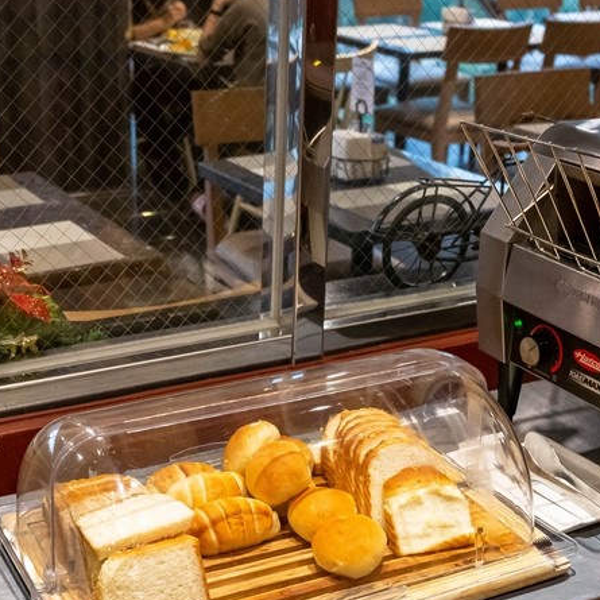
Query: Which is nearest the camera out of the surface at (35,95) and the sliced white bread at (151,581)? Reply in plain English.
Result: Out of the surface at (35,95) and the sliced white bread at (151,581), closest to the camera is the sliced white bread at (151,581).
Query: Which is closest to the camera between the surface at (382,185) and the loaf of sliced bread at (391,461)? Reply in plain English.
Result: Depth-wise, of the surface at (382,185) and the loaf of sliced bread at (391,461), the nearer is the loaf of sliced bread at (391,461).
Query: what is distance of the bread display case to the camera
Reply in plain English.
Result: The range from the camera to the bread display case is 1.60 m.
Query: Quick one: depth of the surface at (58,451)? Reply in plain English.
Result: The surface at (58,451) is at a depth of 1.65 m.
